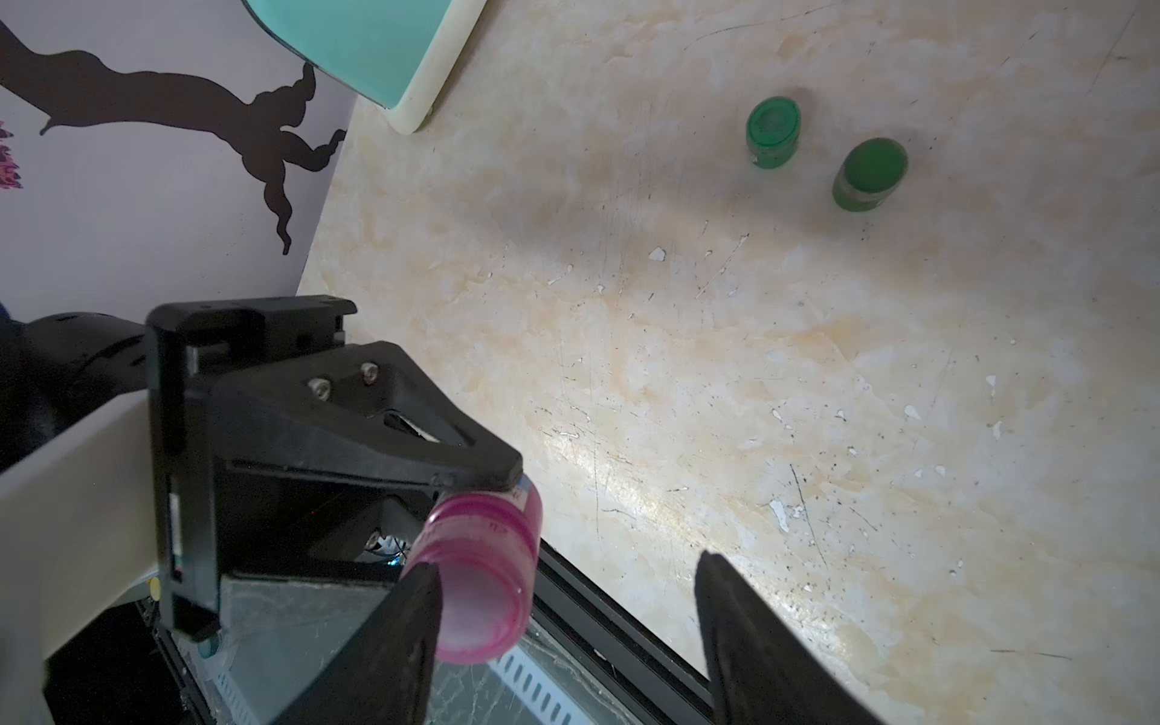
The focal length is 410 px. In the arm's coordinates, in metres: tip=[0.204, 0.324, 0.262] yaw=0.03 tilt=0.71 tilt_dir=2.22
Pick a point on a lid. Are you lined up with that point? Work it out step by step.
Lid: at (484, 584)
Going straight down, the gripper lands at: (708, 449)
Offset right in the picture ≈ -0.020 m
Offset up in the picture ≈ -0.002 m
Picture right, in the arm's axes = (cos(yaw), sin(yaw)) = (cos(0.03), sin(0.03)) = (1.000, 0.030)
Picture up, in the arm's axes = (-sin(yaw), cos(yaw)) = (-0.030, 1.000)
Move = offset right · picture right + offset up · picture up = -0.020 · (1.000, 0.030) + (-0.002) · (-0.030, 1.000) = (-0.020, -0.003) m
New position = tip + move = (0.204, 0.324) + (-0.020, -0.003) = (0.184, 0.321) m
Distance to move = √((-0.020)² + (-0.003)²) = 0.02022 m
Lined up (within 0.02 m)? 0.02022 ≥ 0.02, so no
